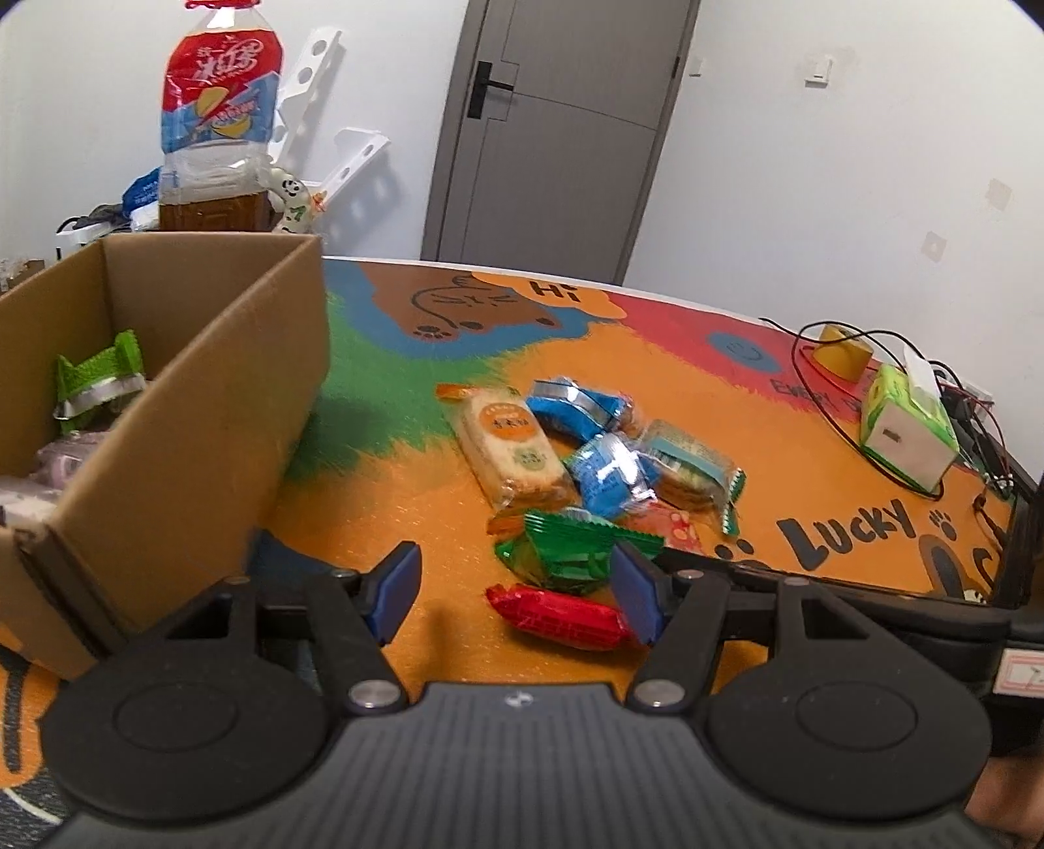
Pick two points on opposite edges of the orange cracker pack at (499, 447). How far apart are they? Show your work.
Real size ≈ 4.1 cm
Edges: (468, 464), (540, 426)
Size in the image = sqrt((540 - 468)^2 + (464 - 426)^2) = 81 px
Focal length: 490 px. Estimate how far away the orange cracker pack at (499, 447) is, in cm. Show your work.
Distance = focal length * real size / size in the image = 490 * 4.1 / 81 = 24.8 cm
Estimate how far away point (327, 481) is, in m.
0.221
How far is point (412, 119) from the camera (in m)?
1.470
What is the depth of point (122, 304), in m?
0.209
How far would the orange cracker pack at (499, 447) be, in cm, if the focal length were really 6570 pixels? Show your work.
Distance = focal length * real size / size in the image = 6570 * 4.1 / 81 = 332.6 cm
